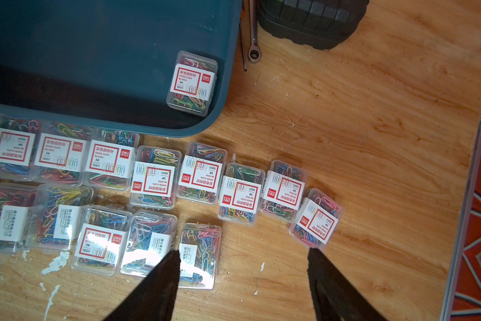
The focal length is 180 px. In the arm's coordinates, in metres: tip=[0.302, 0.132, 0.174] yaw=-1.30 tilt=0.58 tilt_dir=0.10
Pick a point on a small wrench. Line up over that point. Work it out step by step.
Small wrench: pixel (254, 52)
Going straight down, the gripper lands at: (233, 211)
Gap right in the picture ≈ 0.028 m
Gap up in the picture ≈ 0.212 m
Picture right, in the arm's axes = (cos(yaw), sin(yaw)) = (cos(-1.30), sin(-1.30)) = (0.267, -0.964)
Picture up, in the arm's axes = (-sin(yaw), cos(yaw)) = (0.964, 0.267)
Move = gap right × picture right + gap up × picture up = 0.028 × (0.267, -0.964) + 0.212 × (0.964, 0.267) = (0.212, 0.030) m
Target = tip + move = (0.302, 0.132) + (0.212, 0.030) = (0.514, 0.162) m
Distance to move = √(0.212² + 0.030²) = 0.214 m
Lined up already (within 0.02 m)? 0.214 ≥ 0.02, so no
